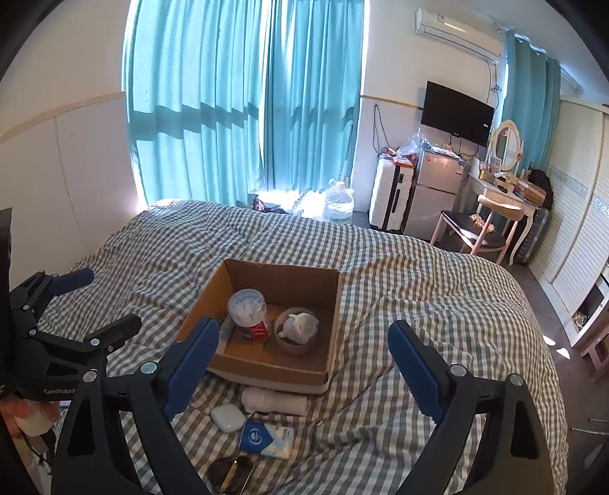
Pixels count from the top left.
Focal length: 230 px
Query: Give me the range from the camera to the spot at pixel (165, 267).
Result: 479 mm.
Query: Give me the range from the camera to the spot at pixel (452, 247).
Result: 1880 mm.
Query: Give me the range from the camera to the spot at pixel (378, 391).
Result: 302 mm.
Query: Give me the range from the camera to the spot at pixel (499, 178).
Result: 1535 mm.
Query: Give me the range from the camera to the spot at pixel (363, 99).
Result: 1743 mm.
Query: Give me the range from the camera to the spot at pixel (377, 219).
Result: 1968 mm.
